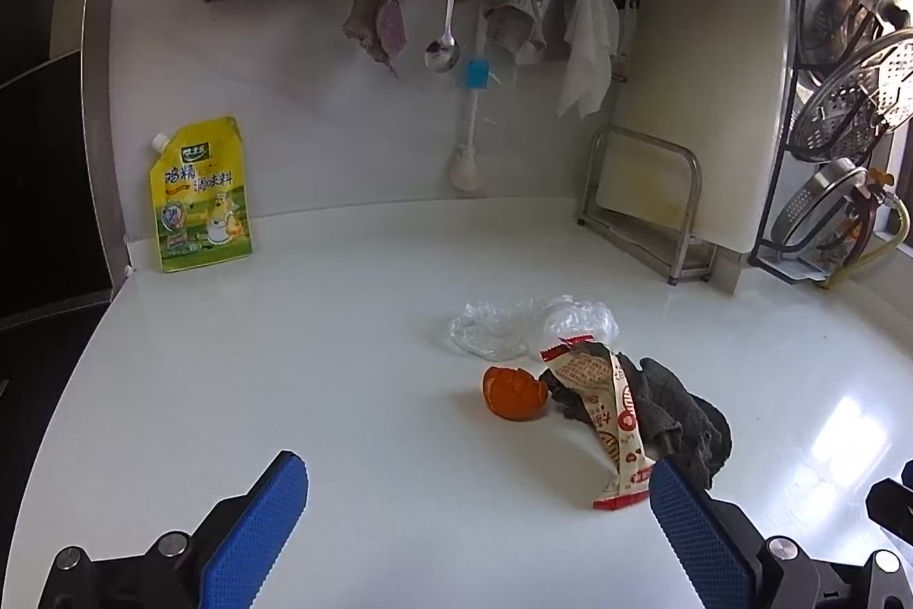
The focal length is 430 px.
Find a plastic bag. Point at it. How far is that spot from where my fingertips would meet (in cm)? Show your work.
Where the fingertips would meet: at (479, 448), depth: about 13.1 cm
Plastic bag: at (519, 327), depth: about 35.1 cm
Forward = object depth - fingertip depth = 35.1 - 13.1 = 22.0 cm
Right of the fingertips: about 3.3 cm
Down from the fingertips: about -4.3 cm
Straight-line distance = sqrt(forward^2 + right^2 + down^2) = sqrt(22.0^2 + 3.3^2 + (-4.3)^2) = 22.7 cm
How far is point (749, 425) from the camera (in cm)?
29.0
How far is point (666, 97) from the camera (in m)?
0.464
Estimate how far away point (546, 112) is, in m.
0.544
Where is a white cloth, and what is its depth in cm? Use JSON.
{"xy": [592, 31], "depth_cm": 42.0}
